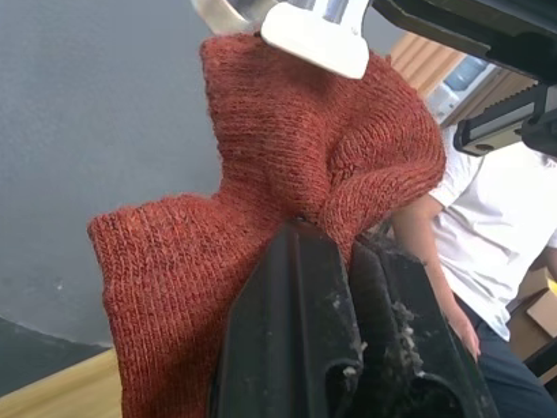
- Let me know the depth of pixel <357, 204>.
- It's about 4.0 inches away.
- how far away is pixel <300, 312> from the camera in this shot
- I'd estimate 2.6 inches.
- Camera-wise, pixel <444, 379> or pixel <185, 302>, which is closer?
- Going with pixel <444, 379>.
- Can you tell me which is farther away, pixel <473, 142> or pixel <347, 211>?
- Pixel <473, 142> is farther.
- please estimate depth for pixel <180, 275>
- The camera is 3.7 inches from pixel <180, 275>.
